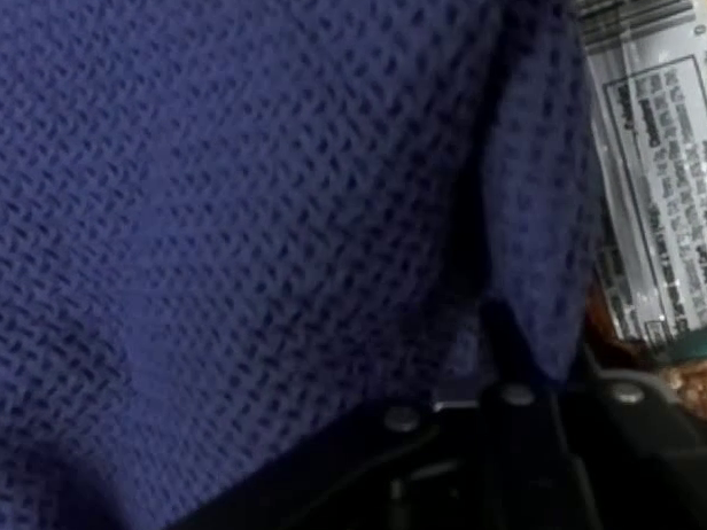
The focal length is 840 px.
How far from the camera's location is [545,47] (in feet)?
0.420

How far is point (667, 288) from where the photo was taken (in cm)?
17.0

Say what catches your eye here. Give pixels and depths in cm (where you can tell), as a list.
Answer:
- dark blue-purple knit cloth (250, 131)
- silver-and-gold wrapped bar (674, 152): 16.3 cm

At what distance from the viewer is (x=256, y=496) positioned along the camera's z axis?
103 millimetres

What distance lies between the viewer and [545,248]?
13.6cm

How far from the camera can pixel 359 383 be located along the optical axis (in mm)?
147

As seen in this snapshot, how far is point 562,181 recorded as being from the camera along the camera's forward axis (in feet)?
0.437

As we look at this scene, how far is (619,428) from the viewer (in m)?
0.113

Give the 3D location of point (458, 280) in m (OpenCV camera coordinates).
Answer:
(0.018, 0.003, 0.147)

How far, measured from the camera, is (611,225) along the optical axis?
169 millimetres

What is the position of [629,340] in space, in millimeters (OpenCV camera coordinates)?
(58, 16, 175)
